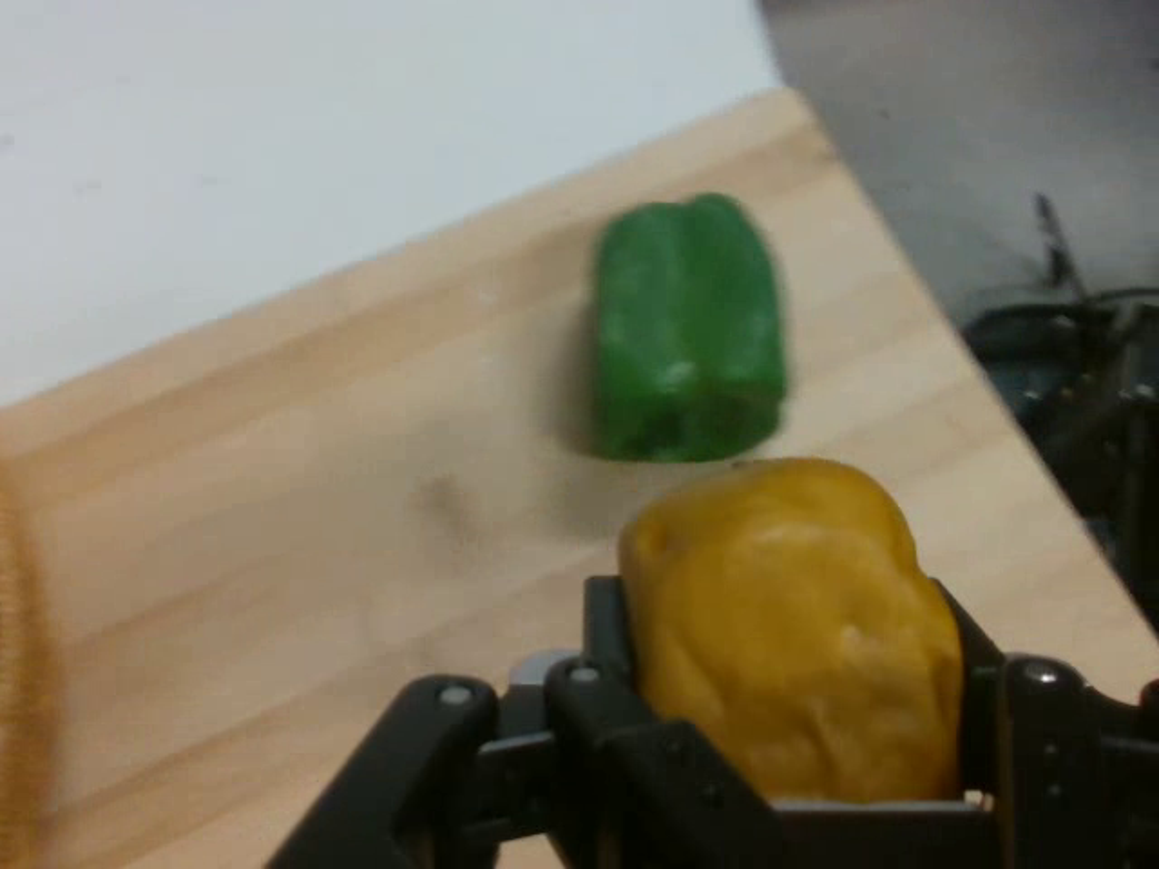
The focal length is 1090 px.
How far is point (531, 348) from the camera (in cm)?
40.7
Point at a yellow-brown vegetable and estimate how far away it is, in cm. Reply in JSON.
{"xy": [794, 632], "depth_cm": 14.5}
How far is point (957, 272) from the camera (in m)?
1.14
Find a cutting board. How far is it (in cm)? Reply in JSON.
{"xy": [332, 496], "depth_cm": 38.6}
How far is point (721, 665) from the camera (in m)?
0.14
